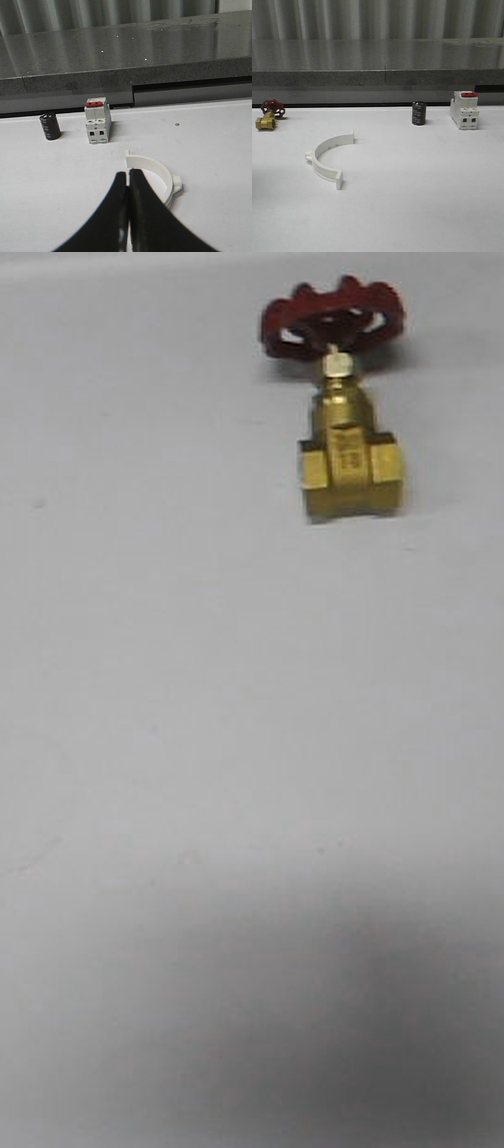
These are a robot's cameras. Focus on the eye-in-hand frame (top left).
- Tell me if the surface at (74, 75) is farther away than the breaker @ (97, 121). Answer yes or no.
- yes
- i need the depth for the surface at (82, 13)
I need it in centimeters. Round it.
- Estimated at 104 centimeters.
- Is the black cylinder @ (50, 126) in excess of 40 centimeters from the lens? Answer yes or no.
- yes
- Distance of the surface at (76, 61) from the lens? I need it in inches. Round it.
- Its depth is about 24 inches.
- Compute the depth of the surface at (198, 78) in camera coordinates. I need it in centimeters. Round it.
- Maybe 53 centimeters.
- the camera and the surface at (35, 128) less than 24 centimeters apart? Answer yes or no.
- no
